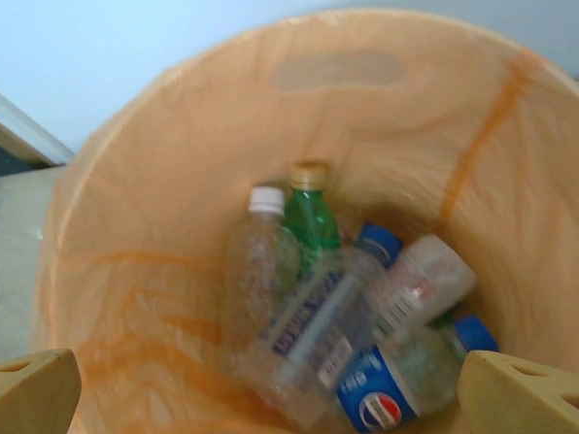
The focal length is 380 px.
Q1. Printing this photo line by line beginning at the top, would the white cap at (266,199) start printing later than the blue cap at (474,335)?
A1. no

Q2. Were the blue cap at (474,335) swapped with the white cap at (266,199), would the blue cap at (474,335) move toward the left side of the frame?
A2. yes

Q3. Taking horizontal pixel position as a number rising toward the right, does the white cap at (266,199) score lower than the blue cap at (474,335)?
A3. yes

